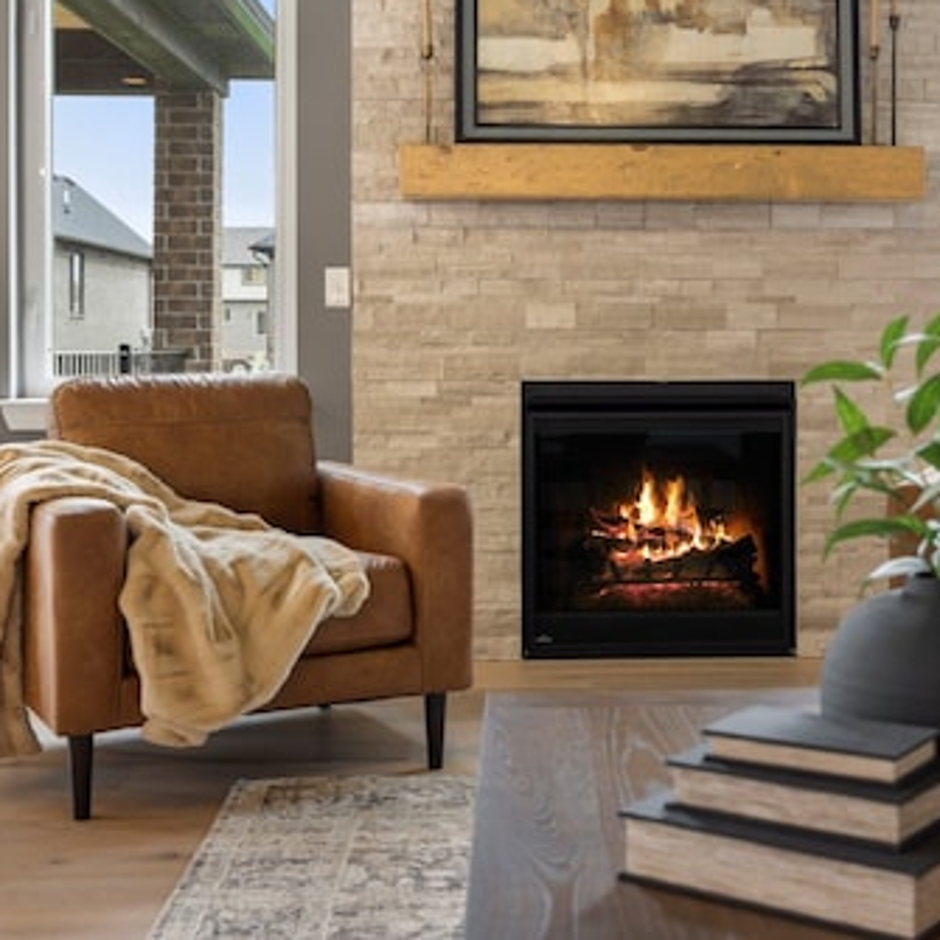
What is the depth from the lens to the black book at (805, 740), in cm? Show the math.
Edge pixels: (705, 726), (932, 760)
Physical size parallel to the image plane: about 21.5 cm
Size in the image = sqrt((932 - 705)^2 + (760 - 726)^2) = 230 px
Focal length: about 1510 px
Depth = focal length * physical size / size in the image = 1510 * 21.5 / 230 = 141.2 cm
